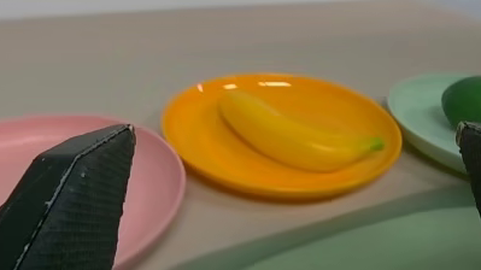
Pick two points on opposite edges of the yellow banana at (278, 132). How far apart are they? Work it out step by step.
True size ≈ 12.4 cm
Endpoints: (219, 111), (357, 160)
Apparent size = √((357 − 219)² + (160 − 111)²) = 146 px
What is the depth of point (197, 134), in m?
0.381
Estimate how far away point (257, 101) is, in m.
0.399
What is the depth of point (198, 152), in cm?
35.6
